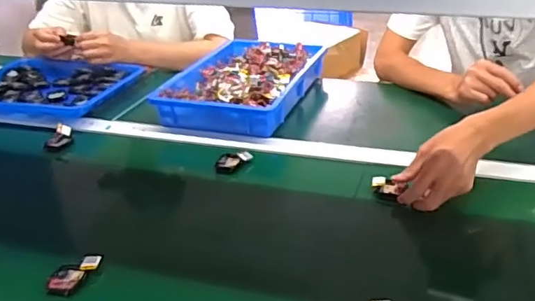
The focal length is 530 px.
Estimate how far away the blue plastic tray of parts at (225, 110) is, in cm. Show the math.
Edge pixels: (148, 102), (324, 49)
Real size ~ 37.7 cm
Apparent size = sqrt((324 - 148)**2 + (102 - 49)**2) = 184 px
Depth = focal length * real size / apparent size = 530 * 37.7 / 184 = 108.6 cm
